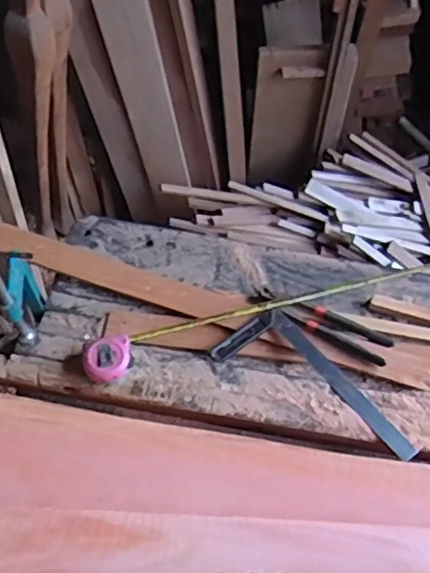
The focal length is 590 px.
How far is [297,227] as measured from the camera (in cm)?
160.3

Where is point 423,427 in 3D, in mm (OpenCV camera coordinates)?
(293, 201, 815)

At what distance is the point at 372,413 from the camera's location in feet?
2.693

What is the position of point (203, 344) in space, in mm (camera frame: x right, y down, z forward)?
(-17, 95, 918)

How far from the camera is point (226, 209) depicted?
159.0 cm

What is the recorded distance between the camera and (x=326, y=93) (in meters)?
1.567

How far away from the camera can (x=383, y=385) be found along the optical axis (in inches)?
34.94

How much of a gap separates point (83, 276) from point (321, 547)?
563 millimetres

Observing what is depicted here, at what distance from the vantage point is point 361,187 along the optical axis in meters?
1.676

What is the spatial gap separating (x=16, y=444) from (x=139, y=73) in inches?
37.01

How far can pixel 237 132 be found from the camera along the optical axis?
59.18 inches

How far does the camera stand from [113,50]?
4.346 feet

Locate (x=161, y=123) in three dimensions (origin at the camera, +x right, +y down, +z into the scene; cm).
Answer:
(-12.8, -38.6, 148.1)

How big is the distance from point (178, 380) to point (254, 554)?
304mm

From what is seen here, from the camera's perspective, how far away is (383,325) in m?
0.940

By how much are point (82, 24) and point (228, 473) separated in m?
0.996
